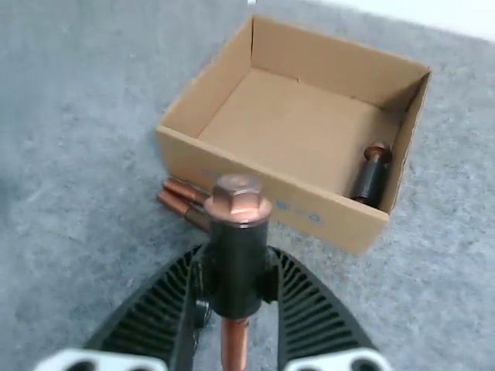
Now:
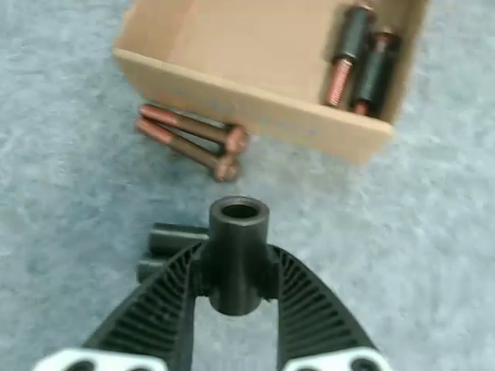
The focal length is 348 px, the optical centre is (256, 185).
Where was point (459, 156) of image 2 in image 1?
[446, 259]
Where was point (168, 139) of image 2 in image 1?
[184, 210]
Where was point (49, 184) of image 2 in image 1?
[63, 236]
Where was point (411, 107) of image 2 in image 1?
[403, 212]
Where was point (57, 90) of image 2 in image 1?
[94, 158]
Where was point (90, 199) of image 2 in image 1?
[99, 255]
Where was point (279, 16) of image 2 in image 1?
[293, 128]
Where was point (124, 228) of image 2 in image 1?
[125, 287]
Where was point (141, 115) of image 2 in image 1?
[164, 187]
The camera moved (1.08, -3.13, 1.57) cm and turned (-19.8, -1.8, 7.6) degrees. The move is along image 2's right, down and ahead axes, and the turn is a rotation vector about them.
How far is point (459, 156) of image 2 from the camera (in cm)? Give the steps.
Same point in image 1: (446, 259)
Lens distortion: small
Without the rotation = (446, 259) rotated by (19.8, 1.8, -7.6) degrees = (461, 111)
Parallax in y = 111 - 156 = -45 px
Pixels from centre = 111 - 185 = -74 px
Depth = (focal length * move down - pixels from centre * move ahead) / parallax = (348 * (-3.13) - (-74) * 1.57) / (-45) = (-1089.24 - (-116.18)) / (-45) = -973.06 / (-45) = 21.6 cm
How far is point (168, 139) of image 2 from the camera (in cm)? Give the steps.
Same point in image 1: (184, 210)
Lens distortion: small
Without the rotation = (184, 210) rotated by (19.8, 1.8, -7.6) degrees = (189, 97)
Parallax in y = 97 - 139 = -42 px
Pixels from centre = 97 - 185 = -88 px
Depth = (focal length * move down - pixels from centre * move ahead) / parallax = (348 * (-3.13) - (-88) * 1.57) / (-42) = (-1089.24 - (-138.16)) / (-42) = -951.08 / (-42) = 22.6 cm
